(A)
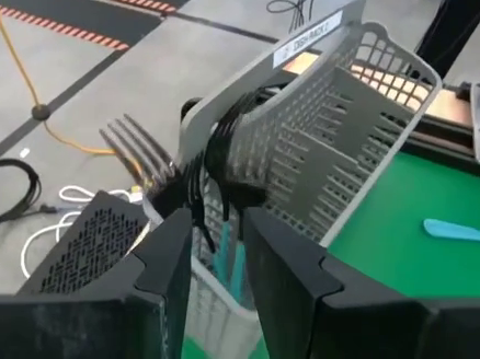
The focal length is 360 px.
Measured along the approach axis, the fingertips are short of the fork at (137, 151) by 10 centimetres.
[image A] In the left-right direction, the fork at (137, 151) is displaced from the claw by 4 centimetres to the left.
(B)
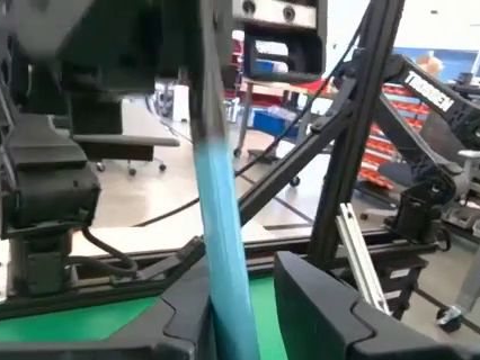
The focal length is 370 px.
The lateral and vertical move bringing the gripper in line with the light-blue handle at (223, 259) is 1 centimetre to the left and 2 centimetres up.
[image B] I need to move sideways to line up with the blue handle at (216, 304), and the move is 1 centimetre to the left.
